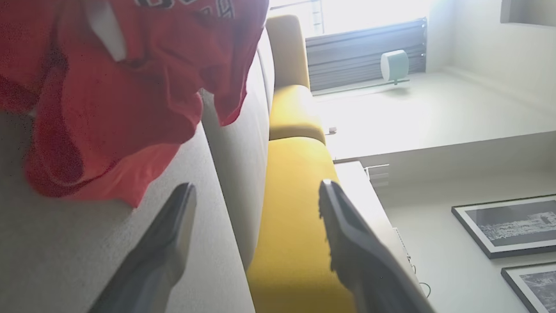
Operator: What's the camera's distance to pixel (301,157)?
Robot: 1.58 m
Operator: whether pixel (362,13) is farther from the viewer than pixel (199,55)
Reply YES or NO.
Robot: YES
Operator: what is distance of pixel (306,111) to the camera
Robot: 2.17 m
